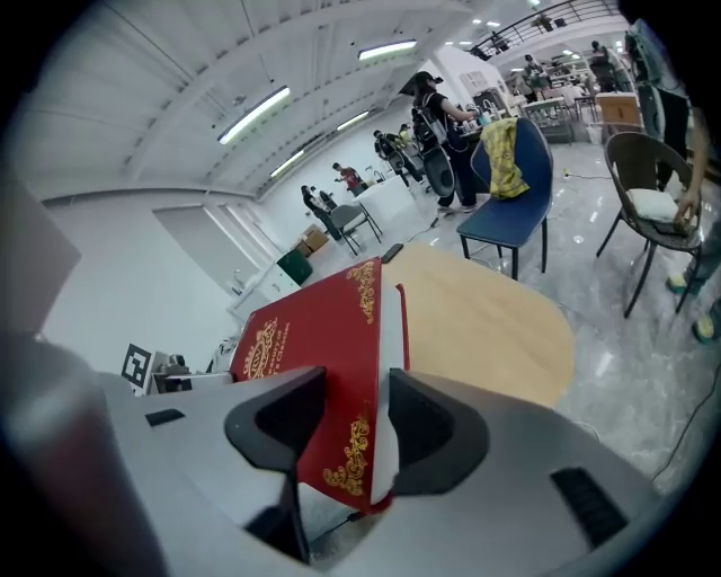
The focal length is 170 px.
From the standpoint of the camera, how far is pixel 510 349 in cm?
29.9

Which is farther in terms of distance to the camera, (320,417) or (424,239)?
(424,239)

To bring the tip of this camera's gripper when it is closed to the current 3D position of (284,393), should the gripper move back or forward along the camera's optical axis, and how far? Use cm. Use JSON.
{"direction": "back", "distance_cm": 3.9}

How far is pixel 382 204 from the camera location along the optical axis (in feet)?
9.082

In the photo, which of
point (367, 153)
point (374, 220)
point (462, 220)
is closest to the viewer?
point (462, 220)

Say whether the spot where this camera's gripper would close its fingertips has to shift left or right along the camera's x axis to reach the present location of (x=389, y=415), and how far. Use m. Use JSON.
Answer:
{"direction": "right", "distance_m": 0.025}

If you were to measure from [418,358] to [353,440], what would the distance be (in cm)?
39.7

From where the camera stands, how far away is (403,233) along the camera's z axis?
7.124ft

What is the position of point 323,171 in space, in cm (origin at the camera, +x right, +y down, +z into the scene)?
(-117.7, -353.6, 461.6)

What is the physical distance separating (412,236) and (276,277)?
187.7cm

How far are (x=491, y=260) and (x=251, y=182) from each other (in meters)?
5.727

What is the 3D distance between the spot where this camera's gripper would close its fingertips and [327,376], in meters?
0.019

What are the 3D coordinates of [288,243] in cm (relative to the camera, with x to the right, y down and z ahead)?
(-239.2, -138.1, 523.3)

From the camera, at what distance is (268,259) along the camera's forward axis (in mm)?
3638

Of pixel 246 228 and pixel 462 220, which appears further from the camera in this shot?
pixel 246 228

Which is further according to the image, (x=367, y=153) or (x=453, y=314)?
(x=367, y=153)

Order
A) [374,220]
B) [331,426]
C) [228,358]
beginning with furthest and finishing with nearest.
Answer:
[374,220] → [228,358] → [331,426]

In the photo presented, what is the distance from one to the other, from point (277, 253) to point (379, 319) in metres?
4.820

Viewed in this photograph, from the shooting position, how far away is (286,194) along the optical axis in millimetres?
4736

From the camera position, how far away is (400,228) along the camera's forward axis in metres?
2.371

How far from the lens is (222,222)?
2770 mm

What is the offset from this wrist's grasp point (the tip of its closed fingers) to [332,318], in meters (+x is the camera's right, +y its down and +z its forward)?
(-0.015, -0.029, 0.017)

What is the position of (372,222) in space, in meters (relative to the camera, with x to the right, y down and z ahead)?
(0.160, -0.985, 2.536)

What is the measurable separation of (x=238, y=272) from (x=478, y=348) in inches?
101.70

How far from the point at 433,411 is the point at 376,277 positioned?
0.091 m

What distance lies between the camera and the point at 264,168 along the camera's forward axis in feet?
12.379

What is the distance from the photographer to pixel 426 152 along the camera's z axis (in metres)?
1.276
